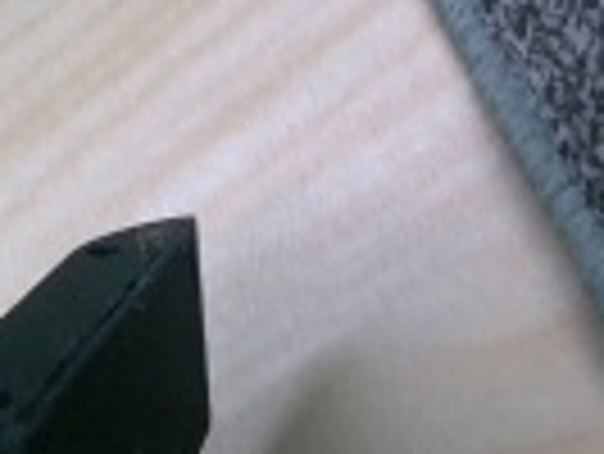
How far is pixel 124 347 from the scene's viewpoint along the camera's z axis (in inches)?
3.20

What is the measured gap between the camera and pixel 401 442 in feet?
0.366

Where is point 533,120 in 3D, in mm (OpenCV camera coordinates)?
(29, -13, 119)

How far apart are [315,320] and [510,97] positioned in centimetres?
3.6

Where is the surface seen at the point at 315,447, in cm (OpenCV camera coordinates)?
(0.2, 2.5, 11.4)

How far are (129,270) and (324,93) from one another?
0.050 m

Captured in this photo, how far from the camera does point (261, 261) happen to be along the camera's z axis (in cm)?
12.4

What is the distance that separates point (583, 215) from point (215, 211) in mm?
46

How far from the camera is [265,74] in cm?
13.3

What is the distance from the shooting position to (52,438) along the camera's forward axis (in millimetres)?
70

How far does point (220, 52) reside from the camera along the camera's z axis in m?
0.136

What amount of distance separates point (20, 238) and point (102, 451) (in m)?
0.063

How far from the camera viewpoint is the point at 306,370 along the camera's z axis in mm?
118

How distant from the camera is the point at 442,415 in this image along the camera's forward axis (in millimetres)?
111

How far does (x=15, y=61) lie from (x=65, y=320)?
7.5 centimetres

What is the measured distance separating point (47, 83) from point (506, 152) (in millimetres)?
64

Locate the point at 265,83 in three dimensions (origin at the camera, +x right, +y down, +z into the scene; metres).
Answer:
(-0.004, -0.019, 0.132)

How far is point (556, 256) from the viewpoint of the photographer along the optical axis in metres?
0.113
